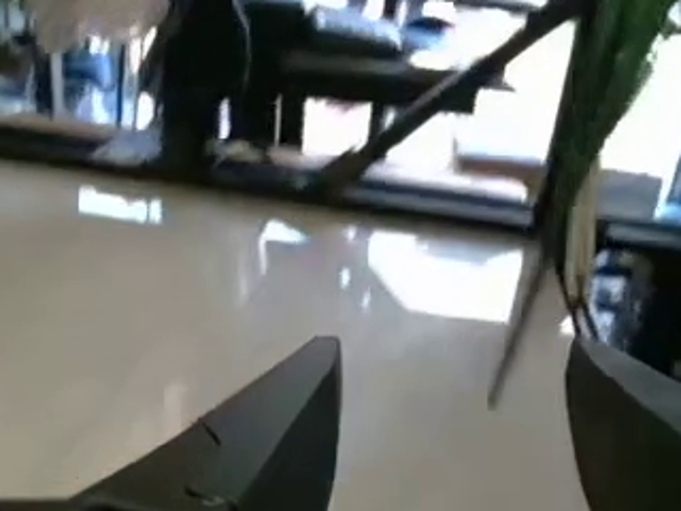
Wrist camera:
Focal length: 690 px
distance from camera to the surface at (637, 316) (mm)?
691 mm
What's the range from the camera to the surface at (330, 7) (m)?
1.170 m
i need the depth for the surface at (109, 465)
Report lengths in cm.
34.6 cm
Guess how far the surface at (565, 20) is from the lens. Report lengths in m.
0.595 m
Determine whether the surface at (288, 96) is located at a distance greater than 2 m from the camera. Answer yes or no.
no
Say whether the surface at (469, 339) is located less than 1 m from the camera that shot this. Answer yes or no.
yes
